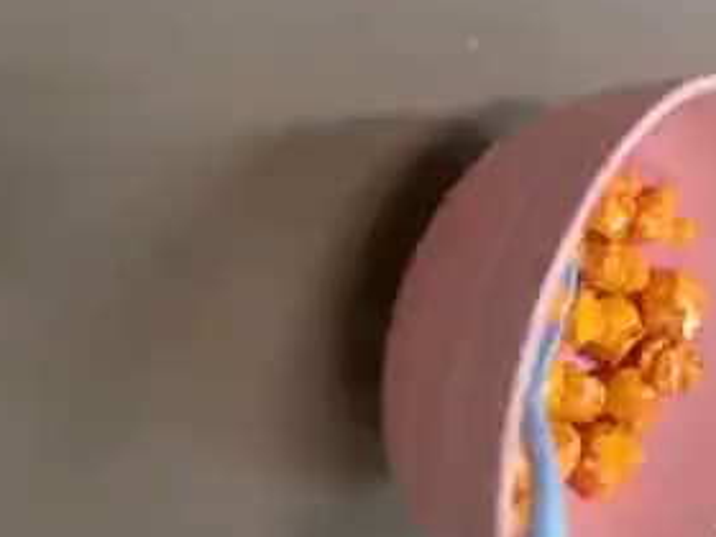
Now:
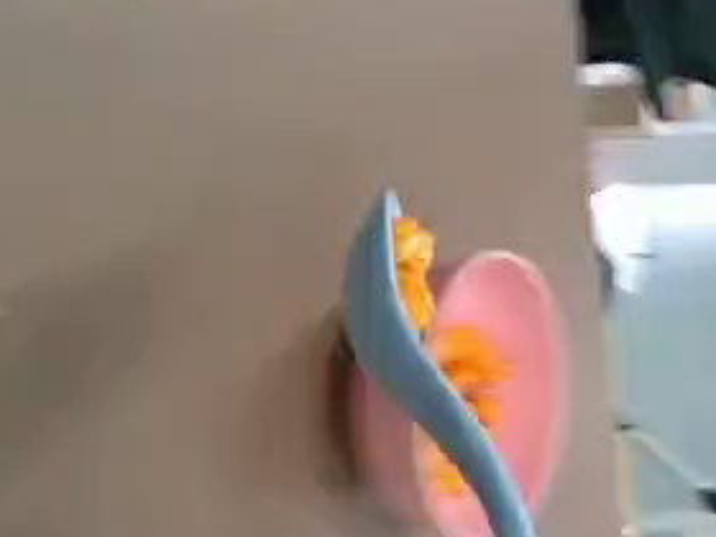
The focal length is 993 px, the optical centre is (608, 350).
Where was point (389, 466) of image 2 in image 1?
[443, 443]
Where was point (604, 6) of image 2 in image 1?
out of view
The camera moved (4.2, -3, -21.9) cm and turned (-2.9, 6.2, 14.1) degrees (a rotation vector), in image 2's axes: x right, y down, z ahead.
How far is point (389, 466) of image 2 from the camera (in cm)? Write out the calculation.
Match in image 1: (443, 443)
Lens distortion: small
Without the rotation = (443, 443) rotated by (2.9, -6.2, -14.1) degrees = (354, 446)
Parallax in x = 354 - 389 = -35 px
Pixels from centre = 354 - 608 = -254 px
Depth = (focal length * move right - pixels from centre * move ahead) / parallax = (993 * 4.2 - (-254) * (-21.9)) / (-35) = (4170.6 - 5562.6) / (-35) = -1392 / (-35) = 39.8 cm
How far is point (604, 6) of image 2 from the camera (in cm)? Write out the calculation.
Match in image 1: out of view, so can't triangulate
Estimated depth ~ 115.7 cm
